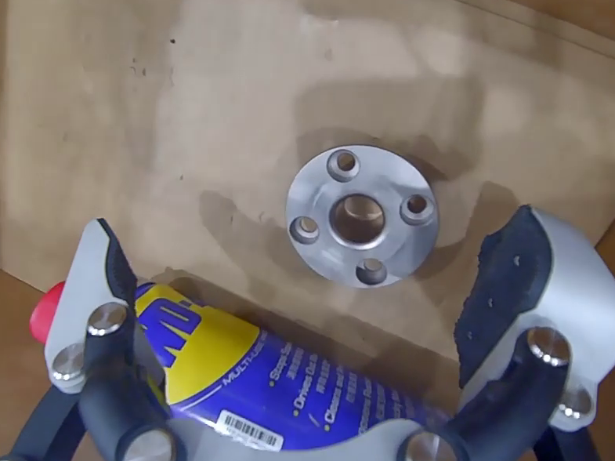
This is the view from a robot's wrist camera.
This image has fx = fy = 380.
- the round metal flange - width: 5.5 centimeters
- the spray can near column 289, row 376 ↔ the round metal flange near column 362, row 216 distance: 7.1 centimeters
